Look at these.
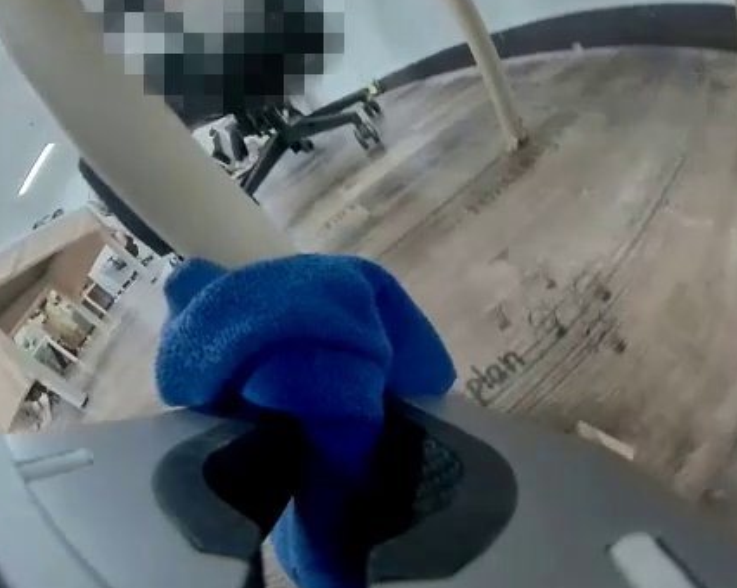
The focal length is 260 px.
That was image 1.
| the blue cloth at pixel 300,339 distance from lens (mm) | 86 |
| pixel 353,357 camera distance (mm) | 92 |
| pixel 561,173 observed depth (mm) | 217 |
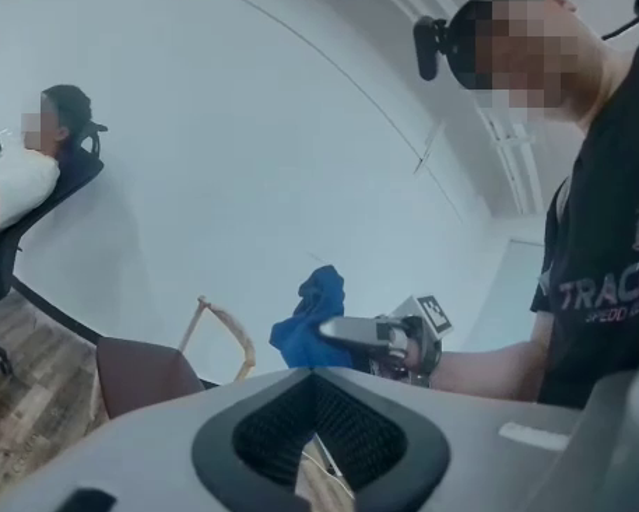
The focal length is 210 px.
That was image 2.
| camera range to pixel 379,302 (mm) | 1502 |
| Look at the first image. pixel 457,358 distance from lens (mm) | 178 |
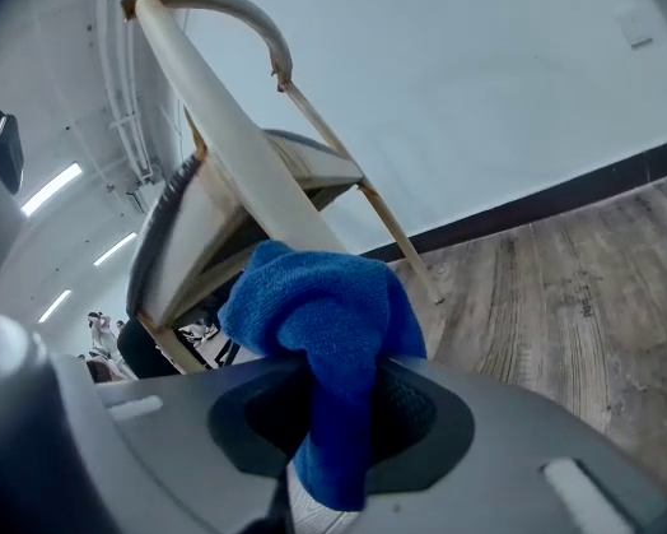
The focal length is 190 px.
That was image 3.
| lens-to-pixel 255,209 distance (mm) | 102 |
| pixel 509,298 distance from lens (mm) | 297 |
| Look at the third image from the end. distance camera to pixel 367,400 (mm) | 91 |
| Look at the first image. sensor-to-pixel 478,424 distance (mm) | 79 |
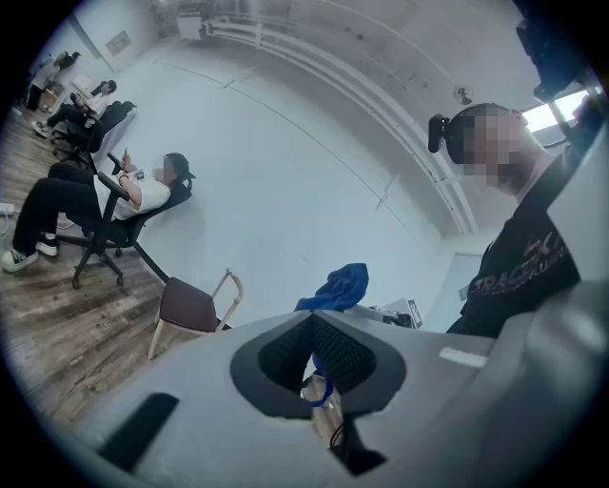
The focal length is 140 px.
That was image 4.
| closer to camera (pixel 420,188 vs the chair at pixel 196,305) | chair at pixel 196,305 |
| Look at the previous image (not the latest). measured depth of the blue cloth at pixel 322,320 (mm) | 85 |
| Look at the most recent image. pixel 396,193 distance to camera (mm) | 1554 |
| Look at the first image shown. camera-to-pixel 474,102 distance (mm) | 444 |
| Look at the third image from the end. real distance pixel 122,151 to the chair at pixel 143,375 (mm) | 1024 |
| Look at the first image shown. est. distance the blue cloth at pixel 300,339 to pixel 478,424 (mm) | 65 |
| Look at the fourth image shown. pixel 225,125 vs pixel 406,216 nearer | pixel 225,125 |
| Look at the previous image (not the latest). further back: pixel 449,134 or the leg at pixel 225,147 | pixel 449,134 |
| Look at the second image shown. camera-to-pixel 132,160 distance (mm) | 768 |
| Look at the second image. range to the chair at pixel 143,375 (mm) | 502 |
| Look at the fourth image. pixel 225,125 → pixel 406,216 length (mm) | 2390 |
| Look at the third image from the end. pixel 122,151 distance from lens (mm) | 737 |
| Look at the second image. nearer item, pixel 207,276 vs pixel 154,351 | pixel 154,351 |
